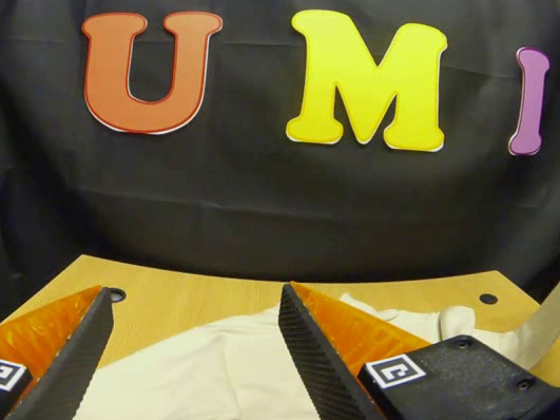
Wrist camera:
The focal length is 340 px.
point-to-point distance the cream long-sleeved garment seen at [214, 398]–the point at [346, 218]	454 millimeters
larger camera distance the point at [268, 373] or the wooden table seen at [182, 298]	the wooden table seen at [182, 298]
